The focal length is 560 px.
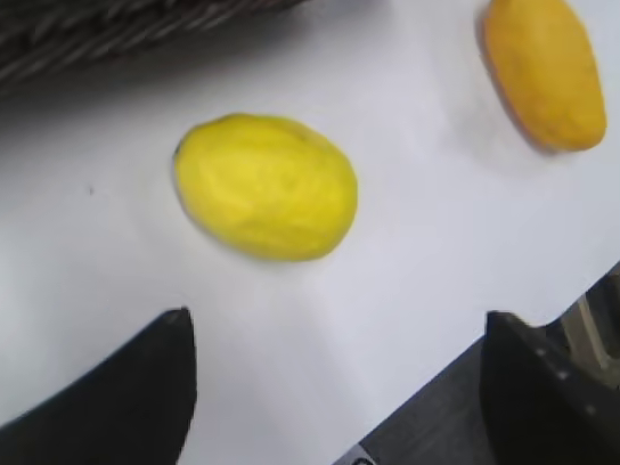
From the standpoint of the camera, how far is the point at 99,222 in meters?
0.238

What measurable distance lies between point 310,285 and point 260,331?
0.110ft

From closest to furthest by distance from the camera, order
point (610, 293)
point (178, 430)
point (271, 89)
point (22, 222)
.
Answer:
point (178, 430), point (22, 222), point (271, 89), point (610, 293)

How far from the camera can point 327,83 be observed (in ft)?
0.976

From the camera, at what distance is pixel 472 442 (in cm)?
116.0

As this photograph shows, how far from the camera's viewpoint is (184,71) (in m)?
0.262

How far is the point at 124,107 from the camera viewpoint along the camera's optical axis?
0.814 ft

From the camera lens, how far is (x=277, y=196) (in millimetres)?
236

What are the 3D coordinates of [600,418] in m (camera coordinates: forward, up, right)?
(0.078, -0.026, 0.040)

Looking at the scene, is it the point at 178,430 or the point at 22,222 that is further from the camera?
the point at 22,222

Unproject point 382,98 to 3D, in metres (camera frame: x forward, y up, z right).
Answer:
(0.313, 0.076, 0.041)

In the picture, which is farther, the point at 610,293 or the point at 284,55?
the point at 610,293

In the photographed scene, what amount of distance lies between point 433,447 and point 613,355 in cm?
48.3

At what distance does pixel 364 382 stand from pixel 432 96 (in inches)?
6.66

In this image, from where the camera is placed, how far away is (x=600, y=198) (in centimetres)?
39.2

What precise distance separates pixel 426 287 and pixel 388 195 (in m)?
0.056

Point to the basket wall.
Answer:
[132,1]

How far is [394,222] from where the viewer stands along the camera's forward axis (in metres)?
0.308
